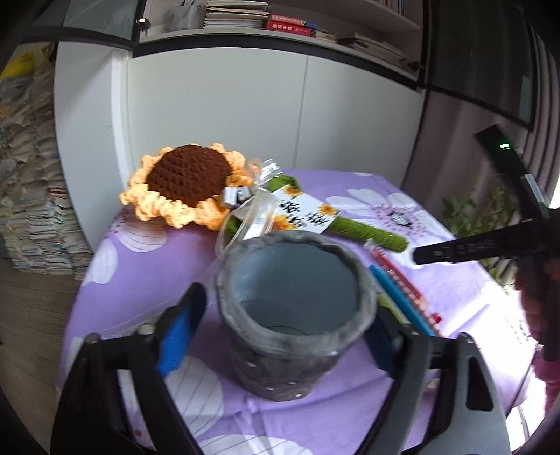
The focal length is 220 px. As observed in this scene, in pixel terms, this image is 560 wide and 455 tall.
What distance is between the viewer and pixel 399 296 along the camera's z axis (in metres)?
0.193

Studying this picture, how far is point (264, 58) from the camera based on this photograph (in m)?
0.450

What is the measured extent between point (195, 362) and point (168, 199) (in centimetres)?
19.1

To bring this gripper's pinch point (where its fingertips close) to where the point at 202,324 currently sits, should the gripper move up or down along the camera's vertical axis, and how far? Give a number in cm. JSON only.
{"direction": "down", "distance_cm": 4.6}

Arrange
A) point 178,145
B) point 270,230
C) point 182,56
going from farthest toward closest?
point 178,145 → point 182,56 → point 270,230

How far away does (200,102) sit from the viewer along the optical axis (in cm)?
48.1

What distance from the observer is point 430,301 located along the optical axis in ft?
0.647

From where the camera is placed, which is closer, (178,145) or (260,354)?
(260,354)

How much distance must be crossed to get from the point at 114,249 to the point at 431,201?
1014 millimetres

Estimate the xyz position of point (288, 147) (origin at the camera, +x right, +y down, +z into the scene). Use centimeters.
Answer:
(2.2, -25.5, 63.7)

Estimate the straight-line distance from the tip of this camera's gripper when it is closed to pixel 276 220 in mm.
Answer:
125

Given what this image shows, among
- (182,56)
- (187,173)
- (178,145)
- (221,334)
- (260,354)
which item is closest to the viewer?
(260,354)

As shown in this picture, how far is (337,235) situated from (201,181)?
19.2cm

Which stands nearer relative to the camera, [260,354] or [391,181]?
[260,354]

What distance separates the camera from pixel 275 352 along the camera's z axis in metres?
0.066

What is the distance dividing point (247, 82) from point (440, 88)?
699 mm

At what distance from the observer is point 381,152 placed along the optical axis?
2.407 feet

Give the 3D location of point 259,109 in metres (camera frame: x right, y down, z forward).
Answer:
(-0.063, -0.339, 0.542)

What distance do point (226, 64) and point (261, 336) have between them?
618 mm

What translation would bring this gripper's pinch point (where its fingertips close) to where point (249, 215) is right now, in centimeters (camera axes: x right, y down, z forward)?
(-3.0, -4.8, 7.3)

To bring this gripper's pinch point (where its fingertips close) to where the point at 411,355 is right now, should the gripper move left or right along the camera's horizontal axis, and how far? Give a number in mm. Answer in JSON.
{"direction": "right", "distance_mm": 45}

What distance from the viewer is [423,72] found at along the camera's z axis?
0.546 meters

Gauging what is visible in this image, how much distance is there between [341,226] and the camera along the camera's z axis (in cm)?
27.3

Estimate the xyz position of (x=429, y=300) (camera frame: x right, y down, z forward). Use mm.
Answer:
(175, 84, 199)

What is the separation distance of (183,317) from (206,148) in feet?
0.881

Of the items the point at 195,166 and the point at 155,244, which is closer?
the point at 155,244

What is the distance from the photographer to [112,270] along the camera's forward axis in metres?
0.186
